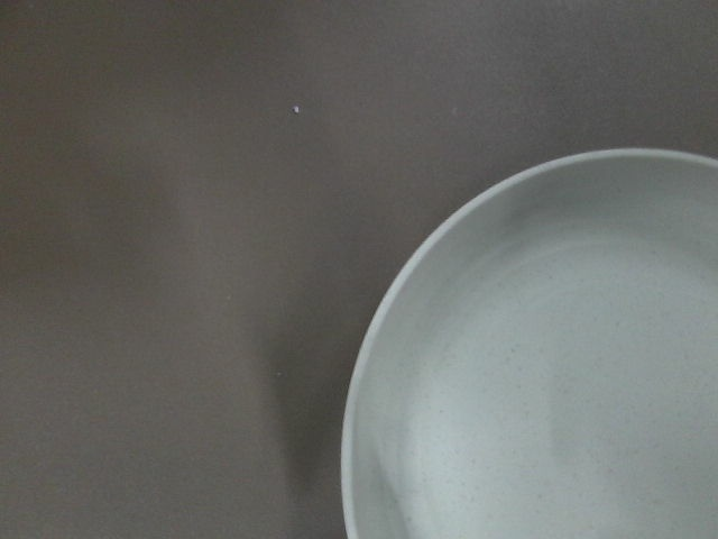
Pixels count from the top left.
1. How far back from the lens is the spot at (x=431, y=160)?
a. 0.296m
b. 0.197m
b
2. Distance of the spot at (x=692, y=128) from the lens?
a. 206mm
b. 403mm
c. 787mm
a
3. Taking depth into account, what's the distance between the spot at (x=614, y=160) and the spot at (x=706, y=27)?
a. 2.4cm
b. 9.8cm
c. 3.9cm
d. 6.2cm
b
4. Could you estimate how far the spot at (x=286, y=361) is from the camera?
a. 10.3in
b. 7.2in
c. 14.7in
b
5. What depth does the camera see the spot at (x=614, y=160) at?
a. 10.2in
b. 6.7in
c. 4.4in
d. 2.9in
b
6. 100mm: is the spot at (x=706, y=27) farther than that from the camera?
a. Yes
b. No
a
